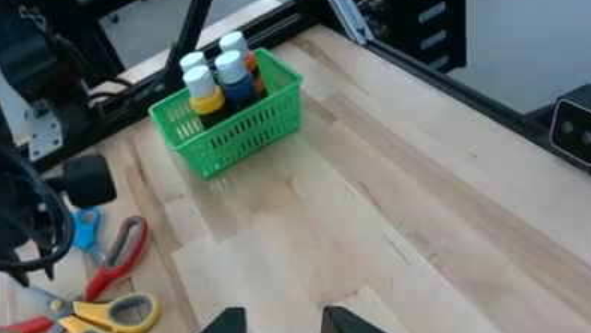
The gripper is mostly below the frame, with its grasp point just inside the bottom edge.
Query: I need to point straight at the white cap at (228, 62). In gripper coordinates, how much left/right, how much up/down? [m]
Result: 0.024 m to the left, then 0.057 m up
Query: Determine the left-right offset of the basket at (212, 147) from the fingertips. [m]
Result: 0.042 m to the left
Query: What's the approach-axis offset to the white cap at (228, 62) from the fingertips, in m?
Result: ~0.408 m
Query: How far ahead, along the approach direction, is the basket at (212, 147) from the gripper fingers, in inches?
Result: ~16.0 in
